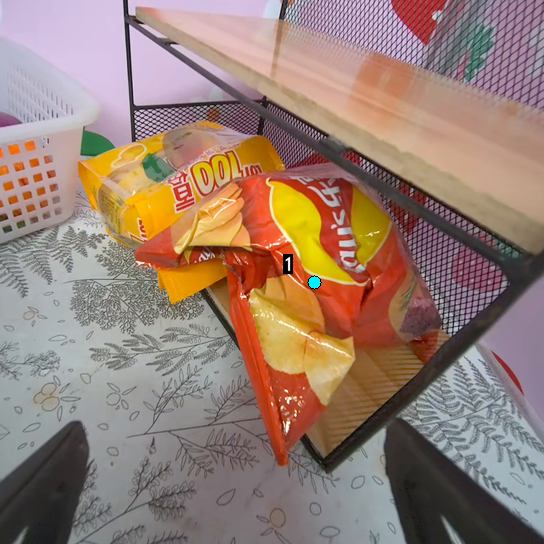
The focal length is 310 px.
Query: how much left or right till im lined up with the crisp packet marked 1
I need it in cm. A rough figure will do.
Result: 4 cm right.
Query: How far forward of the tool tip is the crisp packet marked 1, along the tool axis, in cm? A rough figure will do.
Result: Roughly 6 cm.
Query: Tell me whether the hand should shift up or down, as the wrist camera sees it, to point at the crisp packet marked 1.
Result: Up.
